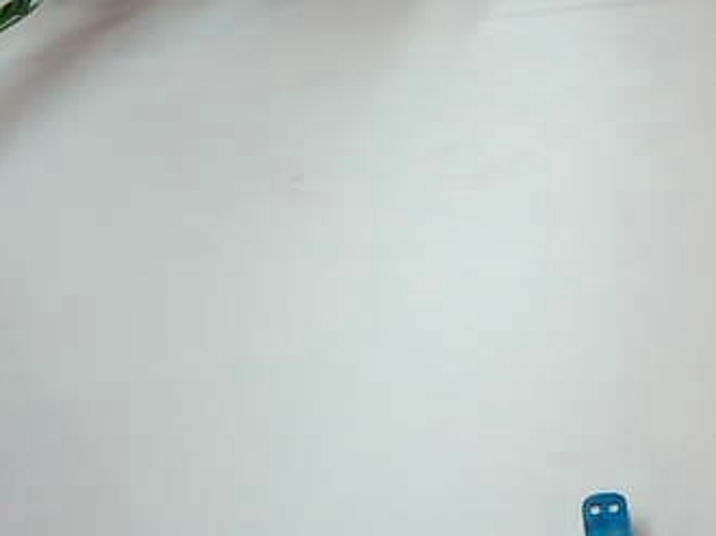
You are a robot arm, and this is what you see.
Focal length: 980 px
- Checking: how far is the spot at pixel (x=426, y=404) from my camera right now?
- about 13 in
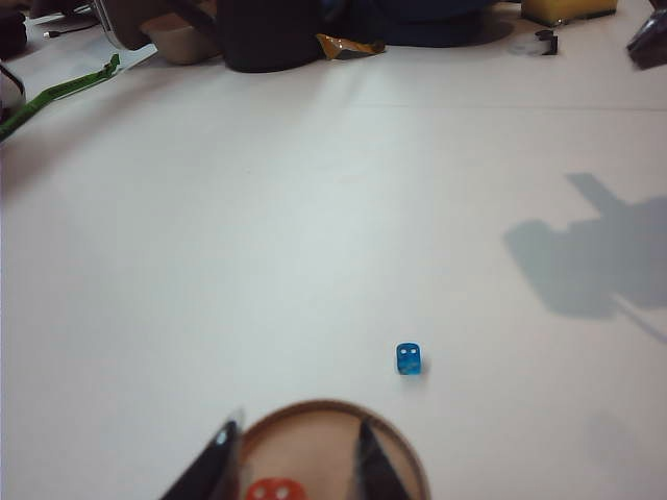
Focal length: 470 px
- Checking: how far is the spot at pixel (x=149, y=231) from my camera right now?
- about 14 in
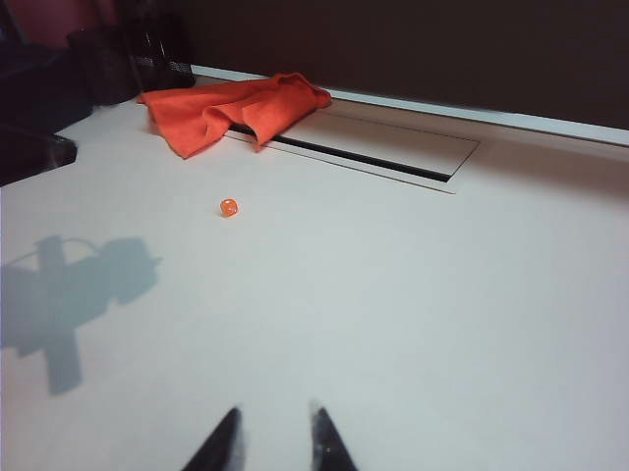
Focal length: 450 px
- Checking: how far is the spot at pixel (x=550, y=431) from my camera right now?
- about 9 in
